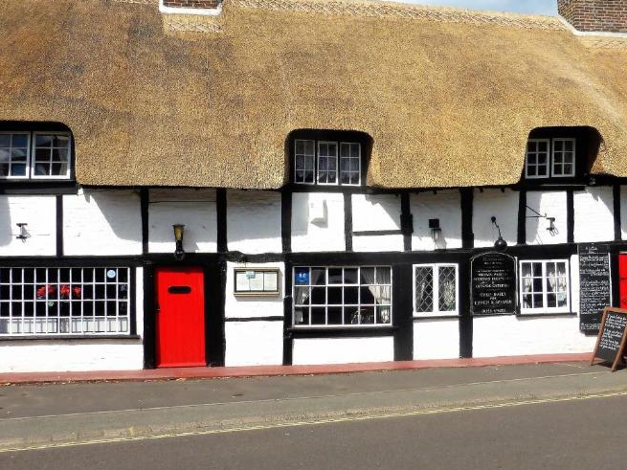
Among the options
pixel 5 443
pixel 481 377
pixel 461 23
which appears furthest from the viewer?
pixel 461 23

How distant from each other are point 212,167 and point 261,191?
122 centimetres

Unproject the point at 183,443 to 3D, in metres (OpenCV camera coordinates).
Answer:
(-1.48, 2.37, 7.60)

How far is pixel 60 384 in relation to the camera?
11.2 m

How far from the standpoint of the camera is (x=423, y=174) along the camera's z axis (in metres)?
12.2

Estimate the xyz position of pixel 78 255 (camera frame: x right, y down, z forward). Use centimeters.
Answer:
(-420, 36, 1202)

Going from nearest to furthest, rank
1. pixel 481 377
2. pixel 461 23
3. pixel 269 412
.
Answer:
pixel 269 412
pixel 481 377
pixel 461 23

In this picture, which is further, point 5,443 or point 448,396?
point 448,396

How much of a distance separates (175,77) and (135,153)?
2.06 meters

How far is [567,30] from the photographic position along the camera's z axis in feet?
54.8

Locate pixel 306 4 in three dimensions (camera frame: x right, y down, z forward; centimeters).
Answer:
(-15, -531, 1543)

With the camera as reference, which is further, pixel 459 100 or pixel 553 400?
pixel 459 100

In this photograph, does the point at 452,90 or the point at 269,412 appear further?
the point at 452,90

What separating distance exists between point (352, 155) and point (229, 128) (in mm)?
2530

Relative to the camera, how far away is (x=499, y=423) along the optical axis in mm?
8292

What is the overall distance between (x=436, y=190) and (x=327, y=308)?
3.10 metres

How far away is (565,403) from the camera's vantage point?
941 centimetres

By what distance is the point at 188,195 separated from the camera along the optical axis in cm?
1224

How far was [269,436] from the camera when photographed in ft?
25.8

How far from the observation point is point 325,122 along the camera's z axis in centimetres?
1224

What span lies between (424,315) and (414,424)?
489 cm

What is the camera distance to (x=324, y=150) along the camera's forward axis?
1293 centimetres

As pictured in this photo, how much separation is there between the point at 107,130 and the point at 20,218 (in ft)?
7.55
